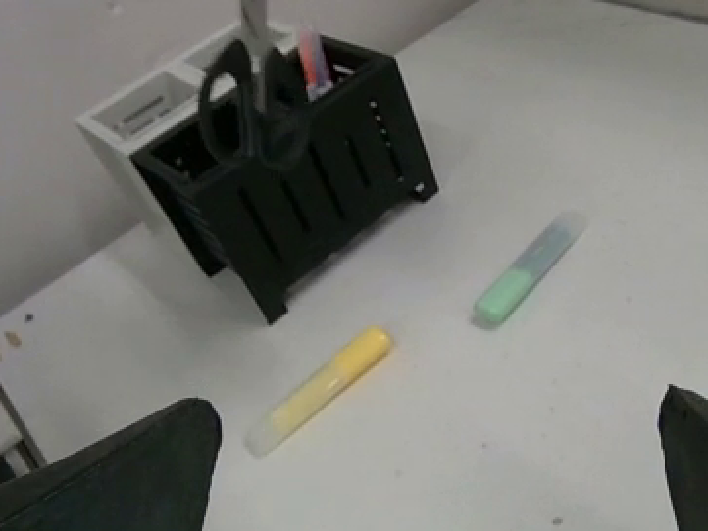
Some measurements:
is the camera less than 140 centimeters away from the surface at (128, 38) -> yes
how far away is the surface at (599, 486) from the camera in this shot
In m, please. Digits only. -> 0.420
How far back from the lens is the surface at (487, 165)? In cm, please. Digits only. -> 67.8
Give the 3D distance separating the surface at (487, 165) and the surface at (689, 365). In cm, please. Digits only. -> 28.2
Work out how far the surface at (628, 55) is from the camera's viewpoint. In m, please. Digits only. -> 0.735
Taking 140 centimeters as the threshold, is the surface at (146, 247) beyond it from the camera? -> no
